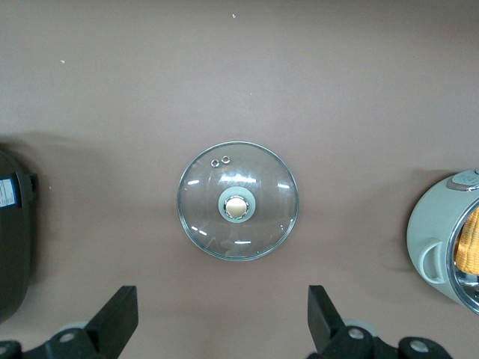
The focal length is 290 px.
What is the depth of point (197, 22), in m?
0.521
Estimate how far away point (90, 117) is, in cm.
55.0
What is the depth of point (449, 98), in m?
0.547
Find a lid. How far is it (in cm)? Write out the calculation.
Pixel: (238, 190)
Edge pixels: (177, 201), (297, 201)
Size in the image = 297 - 177 = 120 px
Physical size ≈ 23.4 cm
Depth = focal length · physical size / size in the image = 290 · 23.4 / 120 = 56.5 cm
